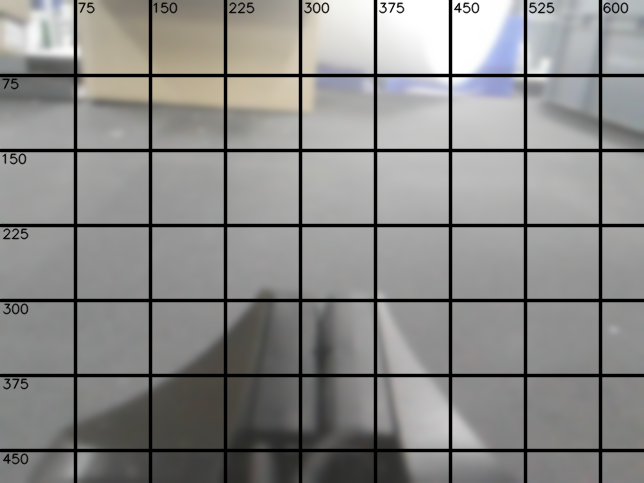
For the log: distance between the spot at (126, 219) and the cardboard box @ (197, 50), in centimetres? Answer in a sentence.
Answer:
Measured in 3D, the distance from the spot at (126, 219) to the cardboard box @ (197, 50) is 55.1 centimetres.
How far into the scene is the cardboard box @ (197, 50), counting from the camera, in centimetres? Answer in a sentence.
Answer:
The distance between the lens and the cardboard box @ (197, 50) is 93.8 centimetres.
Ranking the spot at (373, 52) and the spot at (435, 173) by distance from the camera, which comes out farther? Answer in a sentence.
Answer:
Of the spot at (373, 52) and the spot at (435, 173), the more distant from the viewpoint is the spot at (373, 52).
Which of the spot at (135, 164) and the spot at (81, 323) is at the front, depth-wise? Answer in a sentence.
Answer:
Between the spot at (135, 164) and the spot at (81, 323), the one closer to the camera is the spot at (81, 323).
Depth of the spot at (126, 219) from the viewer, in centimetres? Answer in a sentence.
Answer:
The depth of the spot at (126, 219) is 48.7 centimetres.
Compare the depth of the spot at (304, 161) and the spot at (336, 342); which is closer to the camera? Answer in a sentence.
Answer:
Comparing how far the spot at (304, 161) and the spot at (336, 342) are from the camera, the nearer is the spot at (336, 342).
